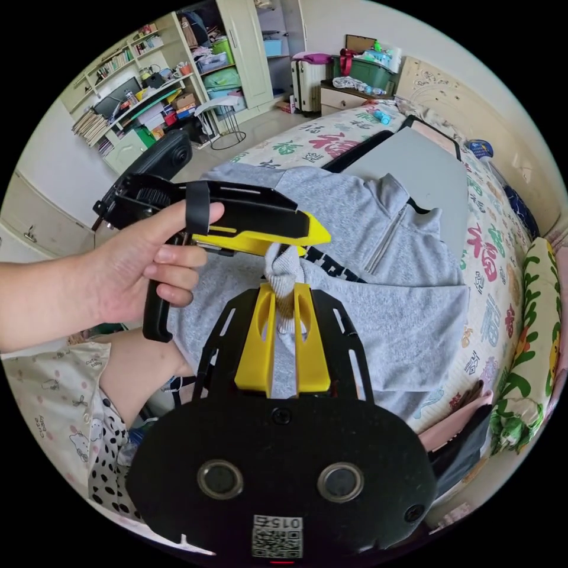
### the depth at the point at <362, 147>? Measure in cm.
54.0 centimeters

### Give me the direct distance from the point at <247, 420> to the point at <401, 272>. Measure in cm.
47.2 centimeters

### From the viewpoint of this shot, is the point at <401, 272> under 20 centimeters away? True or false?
False

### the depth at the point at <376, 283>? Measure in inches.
14.8 inches

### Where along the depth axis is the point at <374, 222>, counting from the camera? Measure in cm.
42.2 centimeters

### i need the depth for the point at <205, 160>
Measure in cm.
143.3 centimeters

